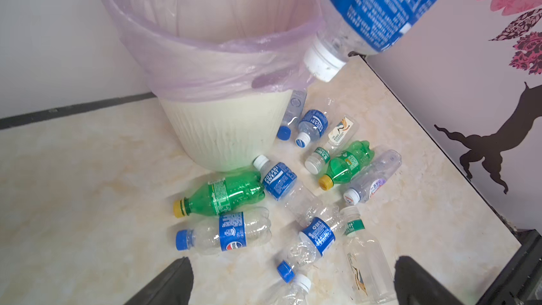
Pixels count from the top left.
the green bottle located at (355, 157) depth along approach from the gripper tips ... 366 mm
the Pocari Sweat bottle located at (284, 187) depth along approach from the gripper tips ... 281 mm
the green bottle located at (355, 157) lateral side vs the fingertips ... right
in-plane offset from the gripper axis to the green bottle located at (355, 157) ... 151 mm right, 151 mm down
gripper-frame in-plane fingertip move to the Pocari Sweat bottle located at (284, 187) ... 8 mm left, 163 mm down
